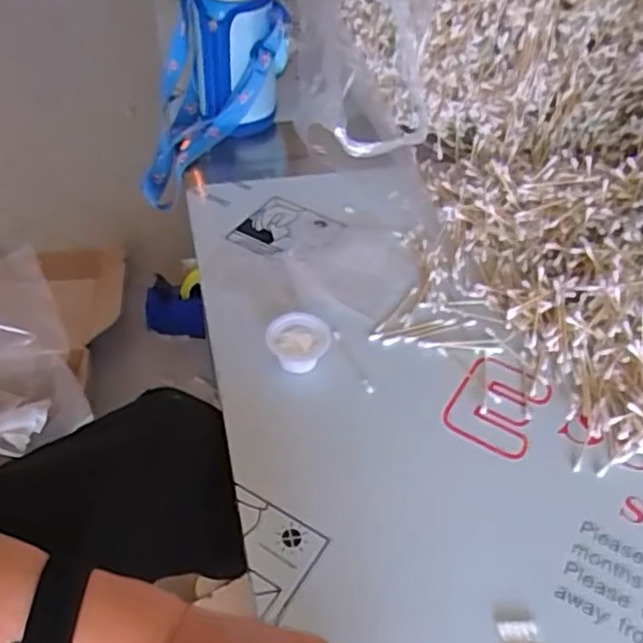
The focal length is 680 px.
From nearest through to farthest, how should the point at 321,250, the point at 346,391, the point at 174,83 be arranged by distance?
the point at 346,391, the point at 321,250, the point at 174,83

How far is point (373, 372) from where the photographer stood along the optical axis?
588 mm

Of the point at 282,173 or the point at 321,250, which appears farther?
the point at 282,173

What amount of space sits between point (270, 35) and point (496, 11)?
0.244 m

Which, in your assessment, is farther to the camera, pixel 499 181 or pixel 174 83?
pixel 174 83

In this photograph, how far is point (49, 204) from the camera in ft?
5.365

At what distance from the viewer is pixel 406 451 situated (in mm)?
539

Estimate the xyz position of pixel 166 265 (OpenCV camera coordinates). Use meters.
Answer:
(-0.313, -0.111, 1.359)

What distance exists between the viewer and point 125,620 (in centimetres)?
31.6

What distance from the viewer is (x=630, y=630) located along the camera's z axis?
1.479 ft

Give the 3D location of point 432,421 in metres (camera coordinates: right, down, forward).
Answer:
(0.090, 0.082, 0.559)

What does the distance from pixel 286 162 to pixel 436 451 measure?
428 mm

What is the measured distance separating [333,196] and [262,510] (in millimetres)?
387

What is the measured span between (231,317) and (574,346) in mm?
304

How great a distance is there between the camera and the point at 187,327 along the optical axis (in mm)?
1186

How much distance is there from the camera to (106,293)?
1311 mm

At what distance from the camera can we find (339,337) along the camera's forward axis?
60.7cm

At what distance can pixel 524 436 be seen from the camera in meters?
0.550

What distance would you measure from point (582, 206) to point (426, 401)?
25.7 cm

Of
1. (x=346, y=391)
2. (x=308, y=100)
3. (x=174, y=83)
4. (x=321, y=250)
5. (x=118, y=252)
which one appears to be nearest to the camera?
(x=346, y=391)

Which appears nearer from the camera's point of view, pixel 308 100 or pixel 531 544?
pixel 531 544

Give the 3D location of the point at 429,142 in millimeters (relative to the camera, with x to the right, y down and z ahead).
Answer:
(129, -215, 833)

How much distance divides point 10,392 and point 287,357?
2.227ft
